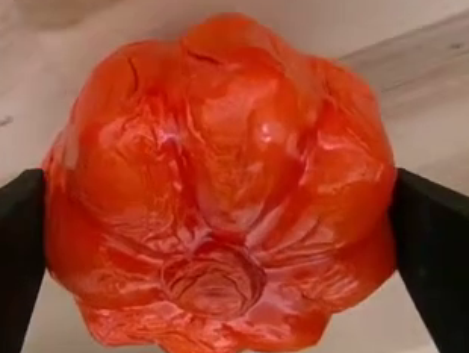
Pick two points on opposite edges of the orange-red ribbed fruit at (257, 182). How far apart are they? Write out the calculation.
Actual size ≈ 6.2 cm
Endpoints: (45, 222), (392, 158)
Size in the image = √((392 − 45)² + (222 − 158)²) = 353 px
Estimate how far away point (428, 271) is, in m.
0.09
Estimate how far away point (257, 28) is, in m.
0.09
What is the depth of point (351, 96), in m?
0.09
